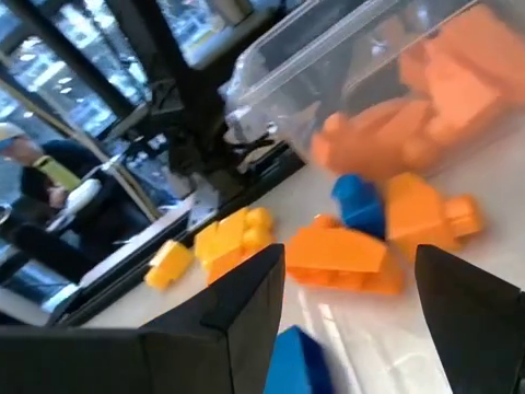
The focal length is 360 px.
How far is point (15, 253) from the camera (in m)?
1.72
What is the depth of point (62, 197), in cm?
206.8
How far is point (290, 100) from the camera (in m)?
0.25
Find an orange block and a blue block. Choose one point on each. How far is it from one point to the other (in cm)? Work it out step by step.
Orange block: pixel (475, 36), depth ≈ 26.1 cm
Blue block: pixel (356, 193), depth ≈ 26.5 cm
Offset across the image ≈ 14.6 cm
Depth offset = 26.5 − 26.1 = 0.4 cm
Total distance = √(offset across the image² + depth offset²) = √(14.6² + 0.4²) = 14.6 cm
